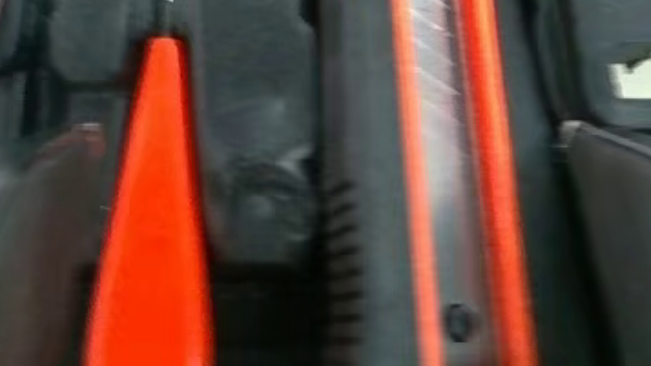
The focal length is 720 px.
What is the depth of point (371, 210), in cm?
9.8
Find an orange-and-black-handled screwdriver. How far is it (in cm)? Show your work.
Position in the image: (148, 365)
Endpoints: (100, 278), (209, 282)
Apparent size = √((209 − 100)² + (282 − 278)²) = 109 px
Real size ≈ 1.6 cm
Depth = focal length × real size / apparent size = 720 × 1.6 / 109 = 10.6 cm
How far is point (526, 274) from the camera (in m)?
0.099
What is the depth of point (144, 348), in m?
0.100
